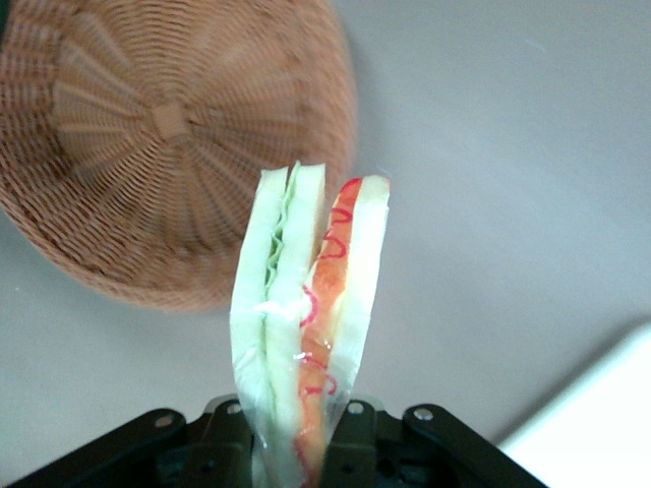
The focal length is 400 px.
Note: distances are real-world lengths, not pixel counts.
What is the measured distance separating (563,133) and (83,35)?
1.256 ft

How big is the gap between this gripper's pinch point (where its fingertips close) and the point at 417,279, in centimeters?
20.6

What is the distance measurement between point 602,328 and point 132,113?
1.433 feet

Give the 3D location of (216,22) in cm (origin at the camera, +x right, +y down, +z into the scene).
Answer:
(-8.5, -17.1, 29.6)

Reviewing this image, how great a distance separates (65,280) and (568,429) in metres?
0.50

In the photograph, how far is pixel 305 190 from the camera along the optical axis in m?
0.12

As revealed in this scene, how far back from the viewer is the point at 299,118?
12.08 inches

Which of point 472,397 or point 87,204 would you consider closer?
point 87,204

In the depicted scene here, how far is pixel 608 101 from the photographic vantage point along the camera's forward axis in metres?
0.29

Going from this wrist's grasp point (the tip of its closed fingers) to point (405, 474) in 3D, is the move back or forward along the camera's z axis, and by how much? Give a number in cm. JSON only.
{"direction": "back", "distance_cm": 5.8}

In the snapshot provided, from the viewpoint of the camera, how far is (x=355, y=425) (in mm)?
108

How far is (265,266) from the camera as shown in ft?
0.37

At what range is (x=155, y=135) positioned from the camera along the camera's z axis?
12.79 inches

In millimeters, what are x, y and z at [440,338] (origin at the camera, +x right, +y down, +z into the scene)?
(103, 81, 359)

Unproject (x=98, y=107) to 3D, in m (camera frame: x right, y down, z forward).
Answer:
(-0.191, -0.118, 0.325)

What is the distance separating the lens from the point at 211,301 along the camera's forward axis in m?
0.31

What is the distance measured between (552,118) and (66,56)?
388 mm

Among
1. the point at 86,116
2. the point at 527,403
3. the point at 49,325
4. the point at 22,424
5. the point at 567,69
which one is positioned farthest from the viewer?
the point at 22,424

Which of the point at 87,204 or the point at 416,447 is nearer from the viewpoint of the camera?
the point at 416,447

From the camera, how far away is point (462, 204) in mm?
325

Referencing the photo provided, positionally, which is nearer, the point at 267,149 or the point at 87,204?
the point at 267,149

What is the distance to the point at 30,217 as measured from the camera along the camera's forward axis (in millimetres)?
319

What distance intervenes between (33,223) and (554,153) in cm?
41.9

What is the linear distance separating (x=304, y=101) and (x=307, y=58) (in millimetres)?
33

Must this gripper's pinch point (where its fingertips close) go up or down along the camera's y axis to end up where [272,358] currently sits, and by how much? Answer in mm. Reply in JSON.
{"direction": "up", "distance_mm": 23}

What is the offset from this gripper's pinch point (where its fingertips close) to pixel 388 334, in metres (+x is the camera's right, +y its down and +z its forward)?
(0.067, 0.027, 0.201)

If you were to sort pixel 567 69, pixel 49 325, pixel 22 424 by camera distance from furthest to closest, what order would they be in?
pixel 22 424
pixel 49 325
pixel 567 69
